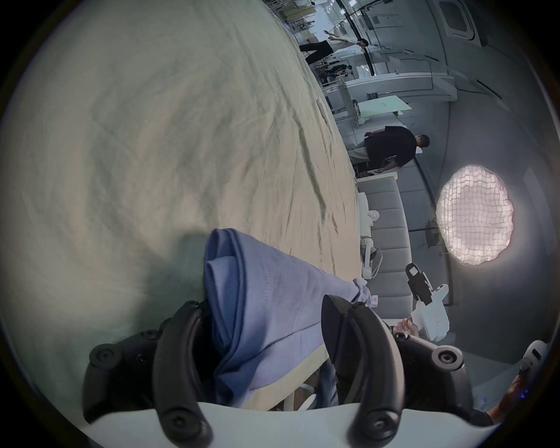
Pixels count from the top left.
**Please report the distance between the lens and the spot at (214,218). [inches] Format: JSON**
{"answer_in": 3.9}

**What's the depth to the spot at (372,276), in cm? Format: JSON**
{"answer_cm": 90.0}

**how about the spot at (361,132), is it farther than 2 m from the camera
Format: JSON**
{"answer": true}

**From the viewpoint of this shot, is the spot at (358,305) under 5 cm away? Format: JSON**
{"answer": false}

